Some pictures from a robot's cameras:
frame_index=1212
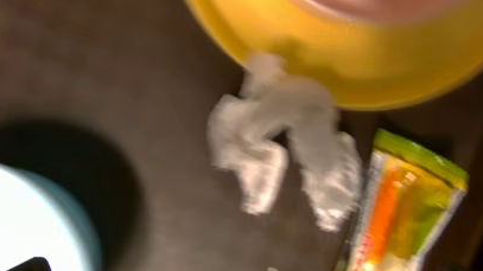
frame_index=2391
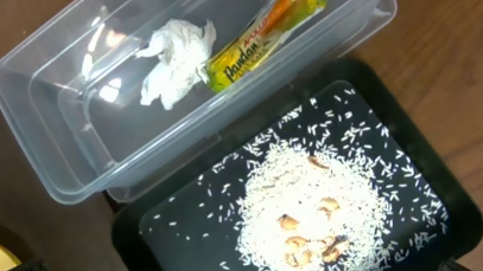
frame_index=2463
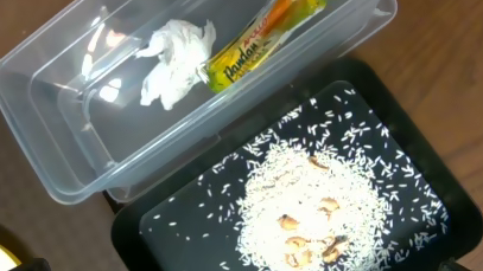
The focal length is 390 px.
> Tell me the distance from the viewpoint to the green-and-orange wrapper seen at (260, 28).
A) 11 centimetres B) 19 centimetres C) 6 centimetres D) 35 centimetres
D) 35 centimetres
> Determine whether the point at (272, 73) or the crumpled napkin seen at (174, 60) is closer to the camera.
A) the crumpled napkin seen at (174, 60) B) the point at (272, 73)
B) the point at (272, 73)
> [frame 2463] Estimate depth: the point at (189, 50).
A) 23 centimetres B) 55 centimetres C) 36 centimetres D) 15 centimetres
C) 36 centimetres
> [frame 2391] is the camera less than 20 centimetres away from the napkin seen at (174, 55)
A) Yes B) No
B) No
